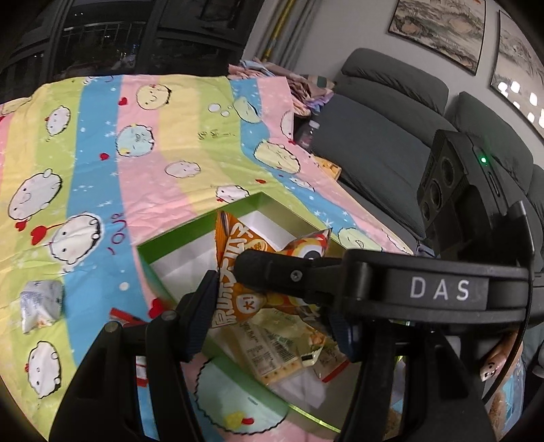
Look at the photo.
Operator: From the camera, how far is the spot at pixel 126,353?
Robot: 0.055 m
Operator: Estimate the camera's range to the spot at pixel 292,326.
Robot: 0.184 m
Operator: Determine whether the spot at pixel 328,209 or the spot at pixel 396,72 is closer to the camera.
Robot: the spot at pixel 328,209
